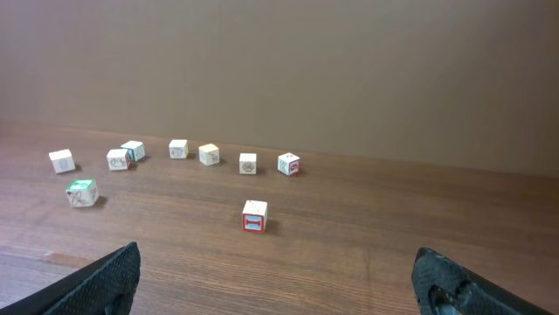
how far the green-faced cube at [82, 192] from the whitish drawn-on cube at [255, 211]
a. 49.0 centimetres
b. 25.7 centimetres
c. 93.4 centimetres
Answer: b
Does the whitish drawn-on cube at [255, 211] surpass 7.5 centimetres in width?
a. No
b. Yes
Answer: a
